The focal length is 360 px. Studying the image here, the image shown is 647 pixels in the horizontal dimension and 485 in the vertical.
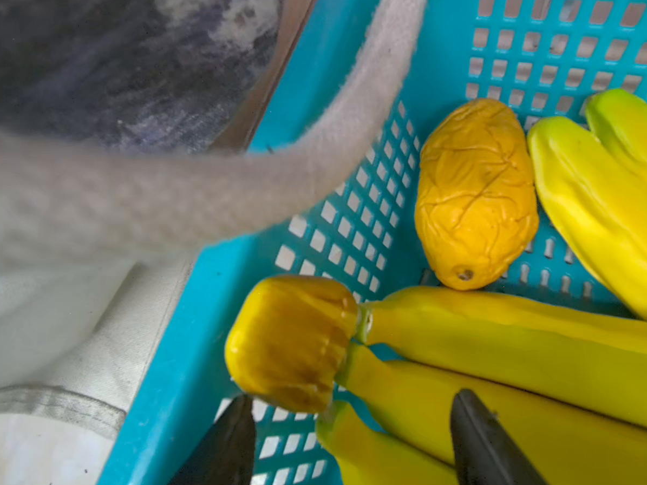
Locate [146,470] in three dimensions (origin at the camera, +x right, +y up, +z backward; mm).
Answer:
(-40, -48, -92)

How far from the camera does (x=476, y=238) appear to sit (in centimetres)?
13.3

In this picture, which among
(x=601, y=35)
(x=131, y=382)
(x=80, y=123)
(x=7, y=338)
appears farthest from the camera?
(x=131, y=382)

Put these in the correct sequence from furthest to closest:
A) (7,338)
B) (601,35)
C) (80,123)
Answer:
1. (7,338)
2. (601,35)
3. (80,123)

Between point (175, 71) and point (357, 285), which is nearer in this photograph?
point (175, 71)

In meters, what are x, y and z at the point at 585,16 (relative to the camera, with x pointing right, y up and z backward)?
(0.101, 0.081, -0.125)

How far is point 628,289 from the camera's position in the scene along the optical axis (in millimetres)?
136

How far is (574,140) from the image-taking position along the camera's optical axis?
134 mm

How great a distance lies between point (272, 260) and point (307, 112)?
0.143 feet

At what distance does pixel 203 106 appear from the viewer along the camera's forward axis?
0.426 ft

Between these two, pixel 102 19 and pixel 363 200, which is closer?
pixel 102 19

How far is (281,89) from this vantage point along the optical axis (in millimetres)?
113

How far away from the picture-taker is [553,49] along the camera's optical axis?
0.143m

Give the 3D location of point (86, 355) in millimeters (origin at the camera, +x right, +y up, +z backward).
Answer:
(-131, -58, -223)

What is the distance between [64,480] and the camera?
21.6 cm

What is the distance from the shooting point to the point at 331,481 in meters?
0.167

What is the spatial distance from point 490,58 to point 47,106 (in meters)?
0.164

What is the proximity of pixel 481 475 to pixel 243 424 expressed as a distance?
0.053m

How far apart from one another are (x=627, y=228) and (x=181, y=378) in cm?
15.8

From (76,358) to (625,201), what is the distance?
0.918ft

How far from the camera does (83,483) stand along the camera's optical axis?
21.2cm

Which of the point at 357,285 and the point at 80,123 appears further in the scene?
the point at 357,285

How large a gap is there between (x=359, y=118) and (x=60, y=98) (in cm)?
7.3
